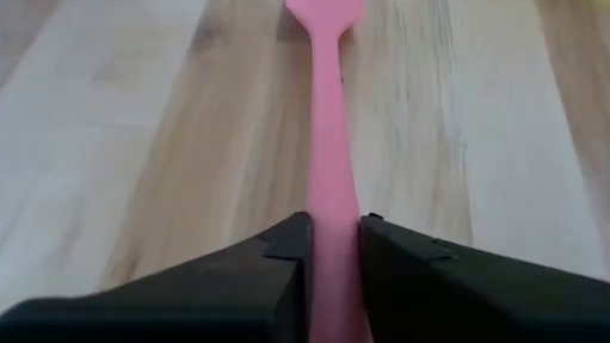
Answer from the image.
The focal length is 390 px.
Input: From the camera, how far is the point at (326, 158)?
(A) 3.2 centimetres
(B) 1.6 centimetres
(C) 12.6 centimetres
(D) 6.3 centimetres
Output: C
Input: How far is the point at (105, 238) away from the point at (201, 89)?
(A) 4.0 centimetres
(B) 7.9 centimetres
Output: B
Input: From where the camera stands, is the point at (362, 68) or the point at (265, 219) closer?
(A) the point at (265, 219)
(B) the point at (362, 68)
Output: A
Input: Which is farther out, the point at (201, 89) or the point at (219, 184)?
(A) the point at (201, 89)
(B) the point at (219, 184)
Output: A
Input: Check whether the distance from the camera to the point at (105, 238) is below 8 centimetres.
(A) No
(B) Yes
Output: A
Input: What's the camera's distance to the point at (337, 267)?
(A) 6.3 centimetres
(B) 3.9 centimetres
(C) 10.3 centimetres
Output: C
